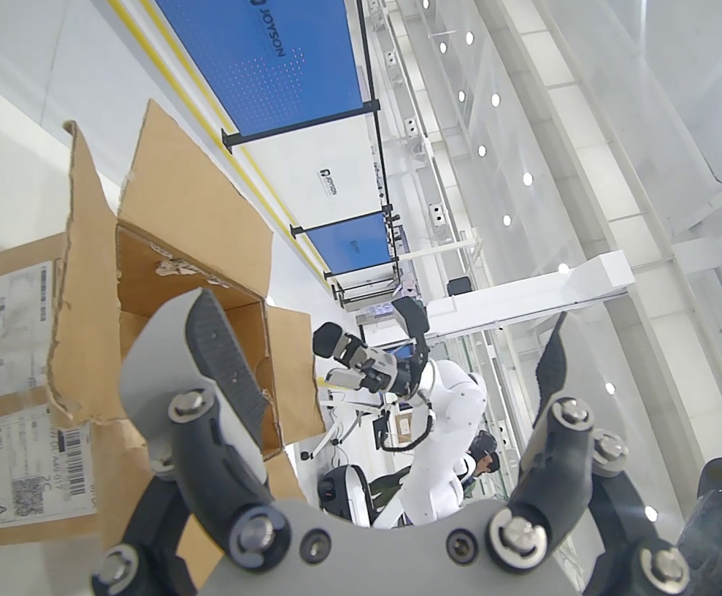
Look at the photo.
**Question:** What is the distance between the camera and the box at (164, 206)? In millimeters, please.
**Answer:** 342 millimeters

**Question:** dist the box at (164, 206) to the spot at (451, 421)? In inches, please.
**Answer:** 19.2 inches

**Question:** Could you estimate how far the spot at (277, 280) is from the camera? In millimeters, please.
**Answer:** 3130 millimeters

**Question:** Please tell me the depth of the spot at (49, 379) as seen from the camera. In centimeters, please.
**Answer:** 15.7 centimeters

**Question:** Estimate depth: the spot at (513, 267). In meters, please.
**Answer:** 6.611 meters

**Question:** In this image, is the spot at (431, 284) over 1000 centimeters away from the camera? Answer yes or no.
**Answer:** no

